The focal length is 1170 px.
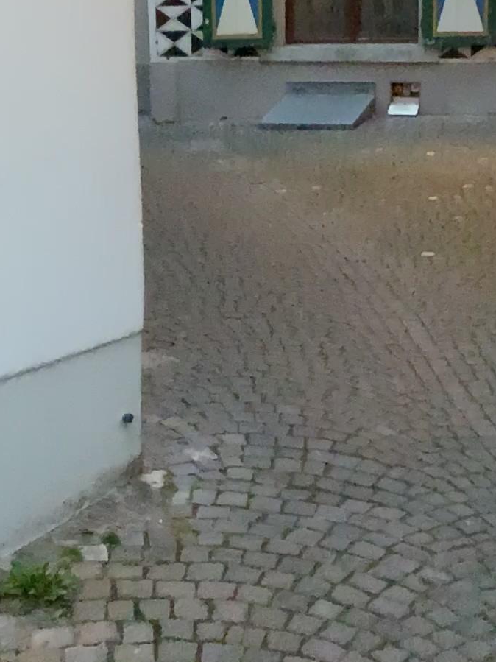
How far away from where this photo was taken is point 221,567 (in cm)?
270

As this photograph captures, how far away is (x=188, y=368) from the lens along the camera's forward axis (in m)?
4.03

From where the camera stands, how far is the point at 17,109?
2.60 meters

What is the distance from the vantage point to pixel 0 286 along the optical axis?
103 inches

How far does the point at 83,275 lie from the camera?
2.89 m

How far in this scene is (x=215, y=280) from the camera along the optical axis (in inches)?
198

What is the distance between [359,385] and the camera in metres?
3.95

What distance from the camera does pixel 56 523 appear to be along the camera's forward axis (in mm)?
2856

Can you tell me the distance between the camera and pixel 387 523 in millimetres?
2980
